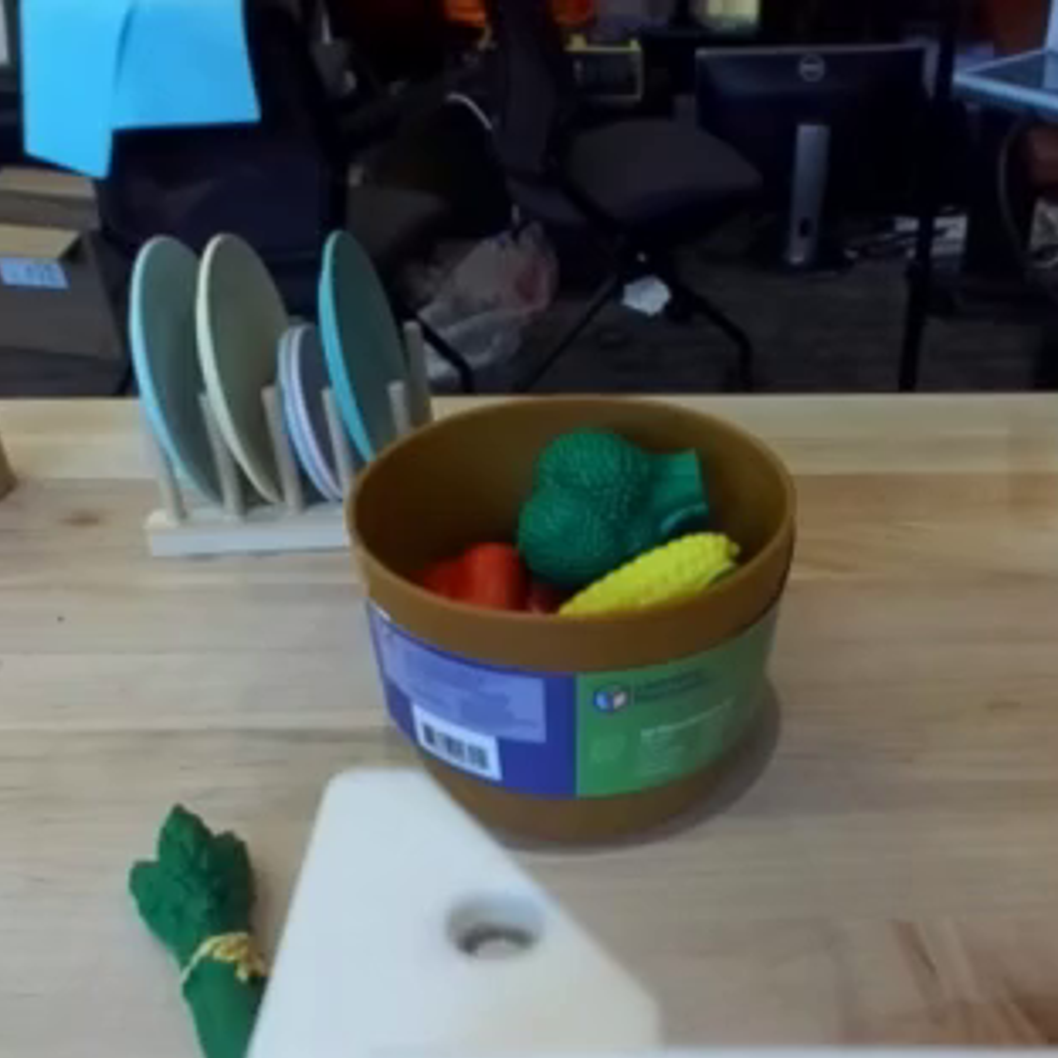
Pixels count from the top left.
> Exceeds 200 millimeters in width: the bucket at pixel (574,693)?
no
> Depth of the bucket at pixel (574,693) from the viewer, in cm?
The bucket at pixel (574,693) sits about 35 centimeters away.
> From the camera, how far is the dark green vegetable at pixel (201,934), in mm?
The camera is 344 millimeters from the dark green vegetable at pixel (201,934).
